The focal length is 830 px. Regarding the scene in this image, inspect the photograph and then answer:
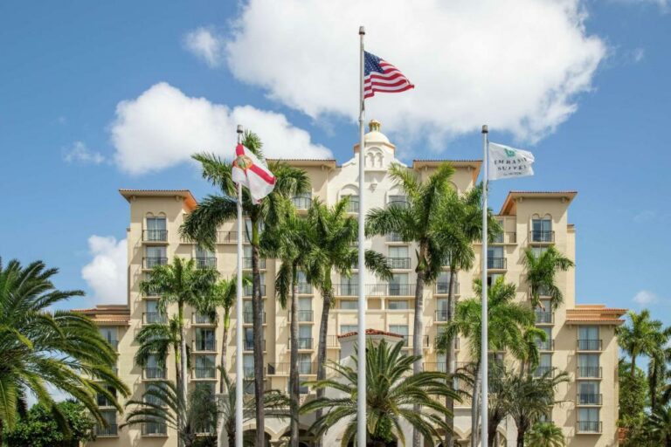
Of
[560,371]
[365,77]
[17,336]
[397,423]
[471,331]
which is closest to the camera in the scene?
[365,77]

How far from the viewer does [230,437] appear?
4947cm

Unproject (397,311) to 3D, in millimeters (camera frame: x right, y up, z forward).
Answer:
(4860, -6927, 65562)

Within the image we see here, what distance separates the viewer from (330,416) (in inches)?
1523

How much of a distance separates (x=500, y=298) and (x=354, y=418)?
14039 millimetres

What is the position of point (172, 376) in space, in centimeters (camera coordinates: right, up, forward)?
(-1320, -1242, 6731)

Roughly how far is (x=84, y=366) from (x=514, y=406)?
2583cm

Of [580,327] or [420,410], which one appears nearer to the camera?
[420,410]

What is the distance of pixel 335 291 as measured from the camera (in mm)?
67000

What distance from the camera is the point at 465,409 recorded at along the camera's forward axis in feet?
176

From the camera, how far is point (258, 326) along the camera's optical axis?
36.1 m

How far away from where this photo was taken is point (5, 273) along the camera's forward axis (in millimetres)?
33094

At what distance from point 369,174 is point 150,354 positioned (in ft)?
77.6

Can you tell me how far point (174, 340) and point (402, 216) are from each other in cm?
1807

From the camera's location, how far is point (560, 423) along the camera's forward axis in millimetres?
65375

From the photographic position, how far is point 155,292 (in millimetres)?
62688

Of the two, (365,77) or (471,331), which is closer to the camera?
(365,77)

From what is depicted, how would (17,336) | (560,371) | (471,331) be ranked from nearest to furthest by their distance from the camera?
(17,336) → (471,331) → (560,371)

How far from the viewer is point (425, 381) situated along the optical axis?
132 ft

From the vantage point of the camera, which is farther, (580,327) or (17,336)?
(580,327)

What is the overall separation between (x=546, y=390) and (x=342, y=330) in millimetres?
20816

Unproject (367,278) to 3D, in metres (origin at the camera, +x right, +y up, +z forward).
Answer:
(2.60, -4.52, 67.75)

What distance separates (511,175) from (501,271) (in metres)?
36.9
